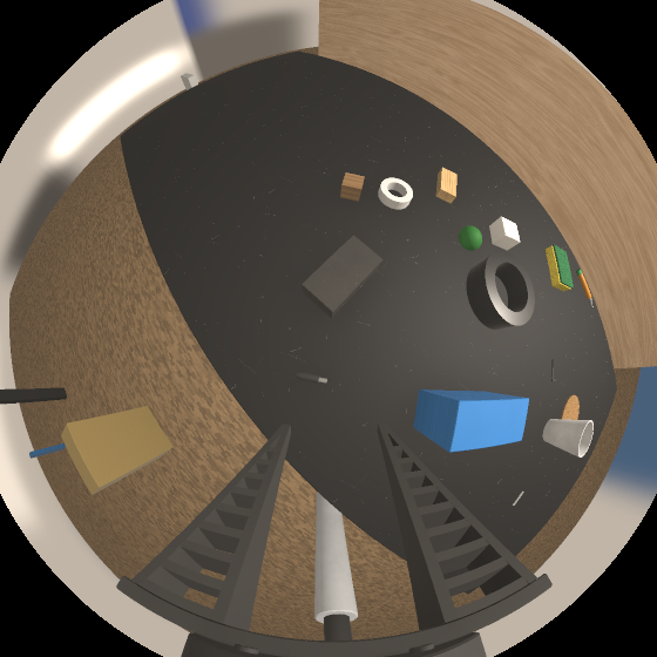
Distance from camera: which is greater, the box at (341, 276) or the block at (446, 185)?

The block sits farther back.

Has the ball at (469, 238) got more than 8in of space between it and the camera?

Yep

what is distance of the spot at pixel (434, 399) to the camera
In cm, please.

Somewhere near 23.0cm.

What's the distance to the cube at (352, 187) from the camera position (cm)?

Roughly 28.2cm from the viewpoint.

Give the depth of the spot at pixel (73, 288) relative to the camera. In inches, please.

Approximately 45.2in.

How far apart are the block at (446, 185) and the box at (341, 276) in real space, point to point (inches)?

Somewhere around 10.4in.

